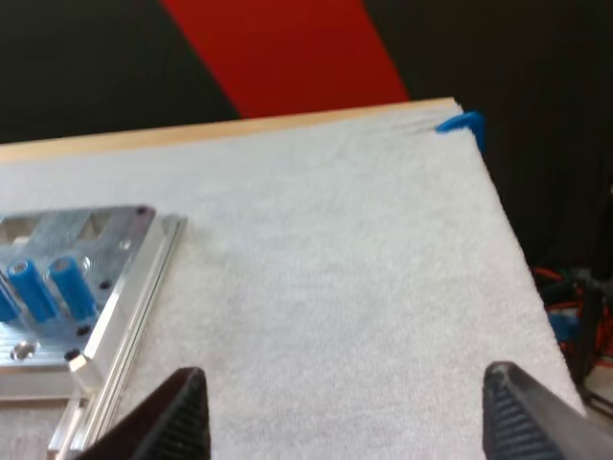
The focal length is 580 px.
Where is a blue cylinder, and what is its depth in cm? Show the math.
Position in the image: (64, 272)
Edge pixels: (57, 259), (90, 317)
Size in the image = √((90 - 57)² + (317 - 259)²) = 67 px
Real size ≈ 4.9 cm
Distance from the camera = focal length · real size / size in the image = 580 · 4.9 / 67 = 42.4 cm
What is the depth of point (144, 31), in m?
0.991
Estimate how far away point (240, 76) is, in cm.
104.3
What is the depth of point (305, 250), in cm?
54.5
